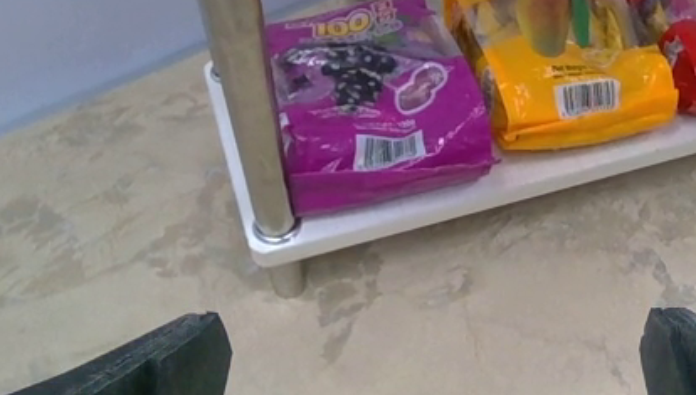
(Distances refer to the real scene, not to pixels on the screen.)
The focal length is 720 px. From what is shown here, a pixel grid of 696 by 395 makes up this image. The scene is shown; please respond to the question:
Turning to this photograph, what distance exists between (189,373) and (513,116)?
1.164 ft

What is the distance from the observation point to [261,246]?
466 millimetres

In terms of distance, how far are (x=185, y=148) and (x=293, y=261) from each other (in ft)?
0.57

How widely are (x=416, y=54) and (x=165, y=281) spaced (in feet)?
0.77

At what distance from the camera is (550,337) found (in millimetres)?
479

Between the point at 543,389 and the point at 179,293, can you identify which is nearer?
the point at 543,389

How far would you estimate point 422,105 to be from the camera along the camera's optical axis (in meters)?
0.46

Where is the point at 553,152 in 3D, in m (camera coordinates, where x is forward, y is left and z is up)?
(0.494, -0.145, 0.032)

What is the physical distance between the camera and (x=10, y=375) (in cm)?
49.2

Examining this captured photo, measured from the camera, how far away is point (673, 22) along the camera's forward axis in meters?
0.51

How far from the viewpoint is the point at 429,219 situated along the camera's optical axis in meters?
0.48

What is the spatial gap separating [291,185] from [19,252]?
230 mm

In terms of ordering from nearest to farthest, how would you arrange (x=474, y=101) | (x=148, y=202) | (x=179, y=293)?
1. (x=474, y=101)
2. (x=179, y=293)
3. (x=148, y=202)

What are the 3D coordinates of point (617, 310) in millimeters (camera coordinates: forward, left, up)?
(490, -191, -80)

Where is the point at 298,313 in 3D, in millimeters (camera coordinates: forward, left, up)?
(506, 32, -79)

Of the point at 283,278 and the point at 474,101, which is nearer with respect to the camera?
the point at 474,101

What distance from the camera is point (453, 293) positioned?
0.51 m

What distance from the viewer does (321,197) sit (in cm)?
45.4

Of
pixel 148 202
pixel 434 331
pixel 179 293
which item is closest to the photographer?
pixel 434 331

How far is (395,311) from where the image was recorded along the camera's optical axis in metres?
0.50

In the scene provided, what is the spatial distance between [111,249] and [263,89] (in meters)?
0.23

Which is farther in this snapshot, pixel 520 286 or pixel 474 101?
pixel 520 286

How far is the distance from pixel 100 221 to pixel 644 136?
1.337 ft
